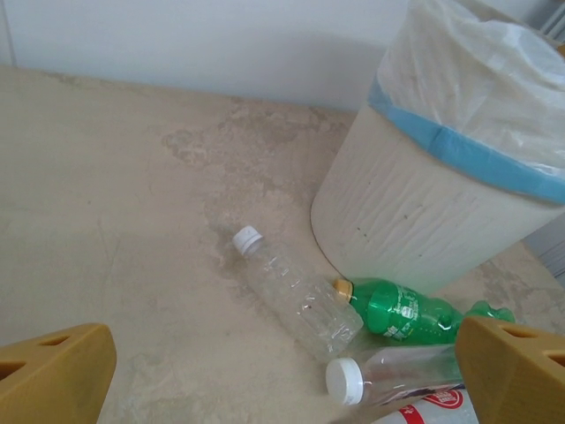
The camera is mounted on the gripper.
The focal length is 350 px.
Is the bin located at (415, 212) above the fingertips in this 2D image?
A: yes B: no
A: yes
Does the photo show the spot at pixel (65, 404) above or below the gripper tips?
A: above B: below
B: below
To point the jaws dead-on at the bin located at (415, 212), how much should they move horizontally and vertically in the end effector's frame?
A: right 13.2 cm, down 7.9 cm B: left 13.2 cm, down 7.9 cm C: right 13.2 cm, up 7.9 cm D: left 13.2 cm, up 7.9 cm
A: right 13.2 cm, down 7.9 cm
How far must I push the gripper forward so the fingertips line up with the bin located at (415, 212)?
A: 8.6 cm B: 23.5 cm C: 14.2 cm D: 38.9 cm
B: 23.5 cm
